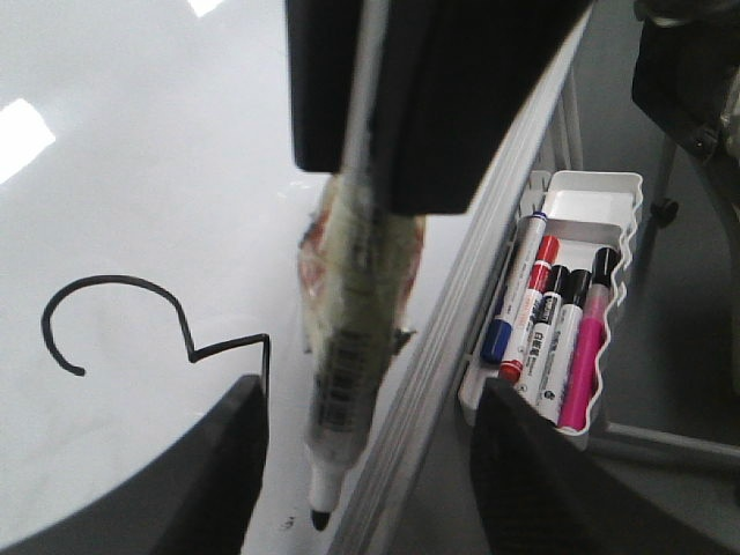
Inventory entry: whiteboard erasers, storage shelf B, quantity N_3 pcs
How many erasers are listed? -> N_3 pcs
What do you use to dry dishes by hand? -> A tea towel
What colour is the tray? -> The tray is white.
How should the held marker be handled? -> Grip it firmly around the barrel and keep its exposed tip off anything that shouldn't be marked.
how far away is the surface at (387, 162) from the camera in this shot -> Roughly 9.0 cm.
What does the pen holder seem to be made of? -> It seems to be made of plastic.
